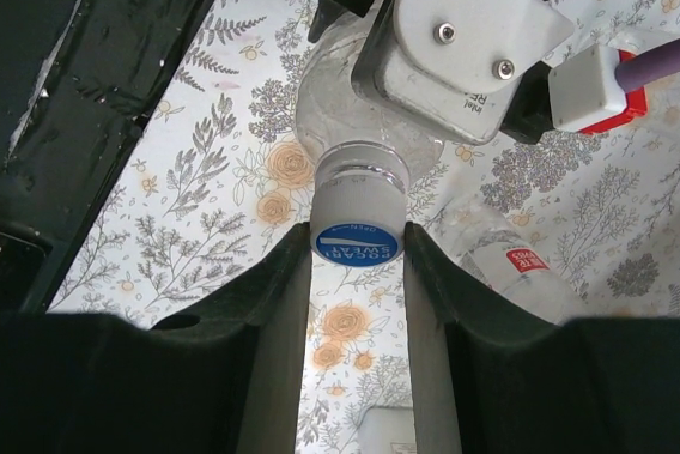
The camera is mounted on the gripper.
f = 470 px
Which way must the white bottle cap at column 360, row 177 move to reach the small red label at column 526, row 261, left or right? Right
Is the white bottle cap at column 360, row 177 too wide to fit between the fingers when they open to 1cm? Yes
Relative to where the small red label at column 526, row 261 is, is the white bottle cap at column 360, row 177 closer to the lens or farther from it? Closer
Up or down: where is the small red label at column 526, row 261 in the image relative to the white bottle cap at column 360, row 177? Down
